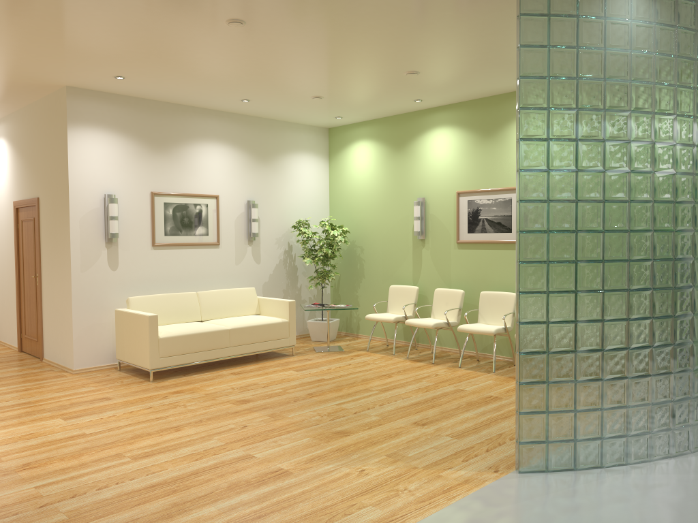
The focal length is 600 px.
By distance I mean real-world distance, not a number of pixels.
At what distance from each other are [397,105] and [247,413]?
4.68 metres

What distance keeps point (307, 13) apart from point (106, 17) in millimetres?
1611

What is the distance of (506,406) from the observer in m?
5.57

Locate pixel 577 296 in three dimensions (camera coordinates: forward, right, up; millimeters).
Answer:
(3994, 1511, -232)

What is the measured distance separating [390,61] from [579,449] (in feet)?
13.3

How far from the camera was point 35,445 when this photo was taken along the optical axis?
15.2ft

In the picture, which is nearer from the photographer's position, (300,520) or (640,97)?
(300,520)

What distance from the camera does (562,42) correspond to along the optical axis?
12.8ft

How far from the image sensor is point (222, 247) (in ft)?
27.8

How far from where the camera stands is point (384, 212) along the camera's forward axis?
9.03 m

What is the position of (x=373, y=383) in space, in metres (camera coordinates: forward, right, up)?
(6.49, 0.26, -1.31)

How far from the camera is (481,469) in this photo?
408cm

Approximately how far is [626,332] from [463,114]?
4.59 metres

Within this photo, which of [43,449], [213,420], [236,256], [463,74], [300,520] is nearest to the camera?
[300,520]

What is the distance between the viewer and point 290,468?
413cm

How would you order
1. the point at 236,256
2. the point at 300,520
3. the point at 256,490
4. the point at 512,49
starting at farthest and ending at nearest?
the point at 236,256, the point at 512,49, the point at 256,490, the point at 300,520

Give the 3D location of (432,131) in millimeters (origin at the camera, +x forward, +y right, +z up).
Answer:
(8334, 1151, 1790)

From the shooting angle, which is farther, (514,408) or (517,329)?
(514,408)

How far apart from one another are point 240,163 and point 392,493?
5975 millimetres

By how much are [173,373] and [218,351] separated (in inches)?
22.4

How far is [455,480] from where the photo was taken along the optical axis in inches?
154

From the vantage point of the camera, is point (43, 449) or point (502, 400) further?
point (502, 400)

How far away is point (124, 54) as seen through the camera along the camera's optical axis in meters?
5.79
